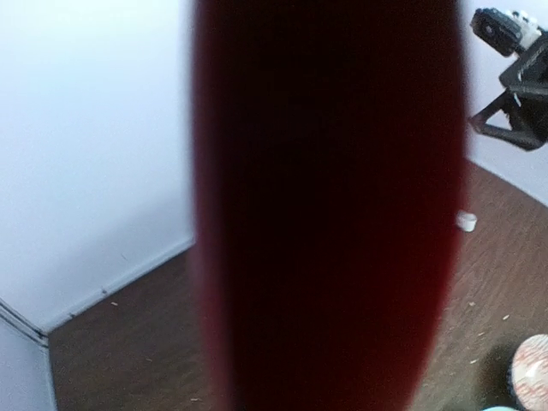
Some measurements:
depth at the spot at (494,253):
446 millimetres.
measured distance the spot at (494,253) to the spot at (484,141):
347 millimetres.
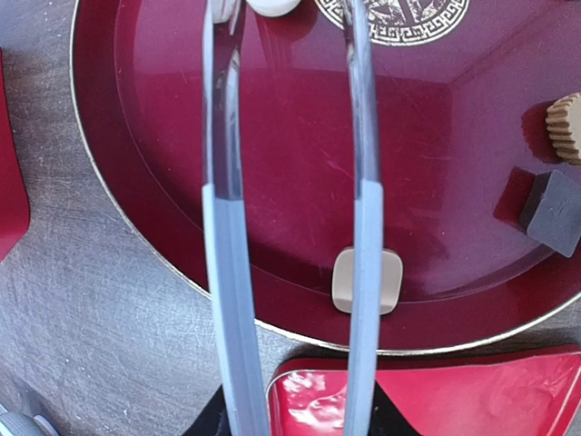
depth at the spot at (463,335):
99 millimetres.
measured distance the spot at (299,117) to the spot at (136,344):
163 millimetres.
